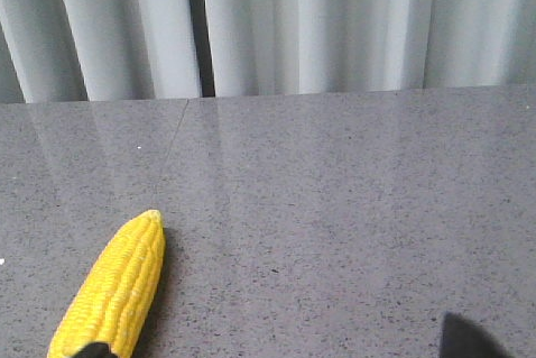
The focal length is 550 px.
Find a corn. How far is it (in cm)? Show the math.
Location: (108, 311)
Edges: (83, 284), (148, 309)
Span in the image = sqrt((148 - 83)^2 + (309 - 284)^2) = 70 px
True span ≈ 4.5 cm
Depth = focal length * true span / span in the image = 550 * 4.5 / 70 = 35.4 cm
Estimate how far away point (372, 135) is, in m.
0.625
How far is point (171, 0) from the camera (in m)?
0.670
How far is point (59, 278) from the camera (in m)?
0.441
